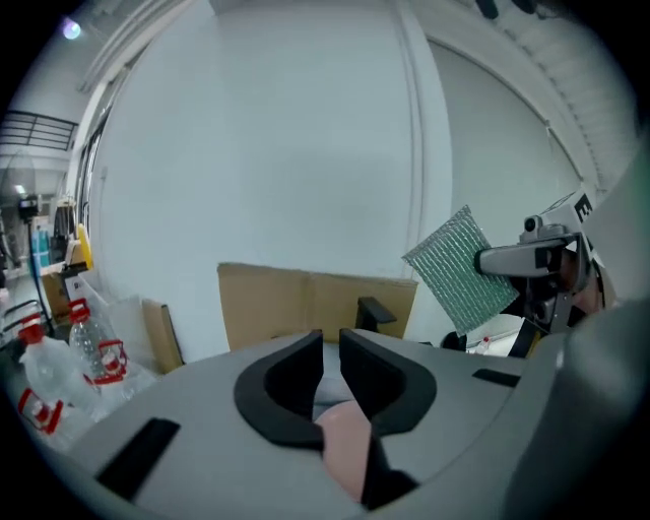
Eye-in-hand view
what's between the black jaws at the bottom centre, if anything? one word Nothing
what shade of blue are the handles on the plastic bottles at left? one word Red
Now find how far the spot at 226,290 is from the spot @ 463,269. (Unit: m) Just the number. 0.53
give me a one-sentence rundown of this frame A fisheye wrist view shows black gripper jaws in front of a pale wall with a cardboard piece, clear plastic bottles on the left, and another gripper holding up a greenish textured sheet on the right.
